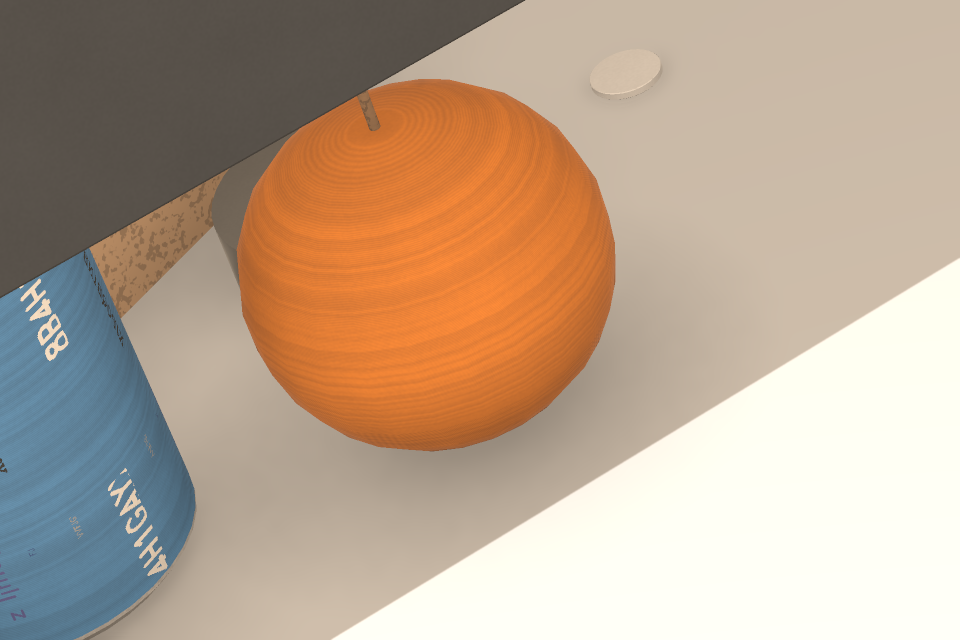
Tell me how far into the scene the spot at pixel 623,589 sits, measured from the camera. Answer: Roughly 78.0cm.
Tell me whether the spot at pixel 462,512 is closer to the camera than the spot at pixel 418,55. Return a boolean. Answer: False
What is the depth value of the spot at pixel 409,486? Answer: Roughly 82.6cm.
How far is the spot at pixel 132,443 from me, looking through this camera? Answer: Roughly 80.5cm.
